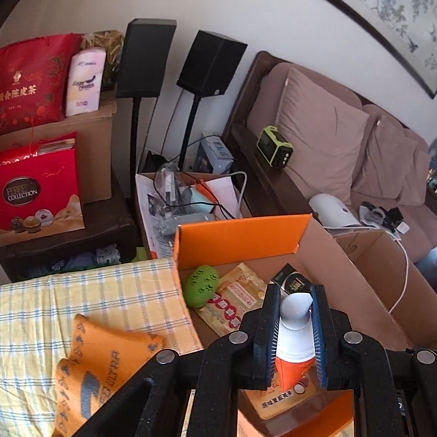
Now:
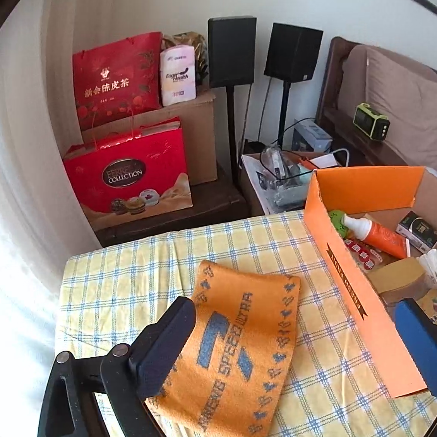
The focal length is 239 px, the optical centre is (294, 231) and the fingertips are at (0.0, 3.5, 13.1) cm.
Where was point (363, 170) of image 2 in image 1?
[237, 222]
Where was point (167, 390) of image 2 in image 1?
[64, 436]
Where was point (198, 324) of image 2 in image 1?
[75, 383]
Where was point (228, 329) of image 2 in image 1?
[99, 390]
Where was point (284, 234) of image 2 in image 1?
[152, 286]
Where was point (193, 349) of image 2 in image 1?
[76, 404]
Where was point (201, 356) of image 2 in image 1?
[83, 410]
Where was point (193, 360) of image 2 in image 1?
[78, 413]
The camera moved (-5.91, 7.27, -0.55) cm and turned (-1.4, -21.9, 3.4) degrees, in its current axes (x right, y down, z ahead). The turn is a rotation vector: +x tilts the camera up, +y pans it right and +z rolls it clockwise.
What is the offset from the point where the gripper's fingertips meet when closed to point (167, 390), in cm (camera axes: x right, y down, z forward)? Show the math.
Match in image 1: (64, 436)
Lens distortion: too large to triangulate
Depth by eye ~ 16.7 cm
Right of the camera ~ -12.1 cm
Down from the camera ~ 15.3 cm
Offset = (right, down, depth) - fingertips = (-12.1, 15.3, 16.7) - (0.0, 3.5, 13.1) = (-12.1, 11.8, 3.6) cm
Between the fingers? no
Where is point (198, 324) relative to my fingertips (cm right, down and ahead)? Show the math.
Match in image 1: (75, 383)
Lens distortion: too large to triangulate
Depth by eye ~ 20.5 cm
Right of the camera ~ -9.2 cm
Down from the camera ~ 8.9 cm
Offset = (right, down, depth) - fingertips = (-9.2, 8.9, 20.5) - (0.0, 3.5, 13.1) = (-9.2, 5.4, 7.4) cm
Between the fingers? no
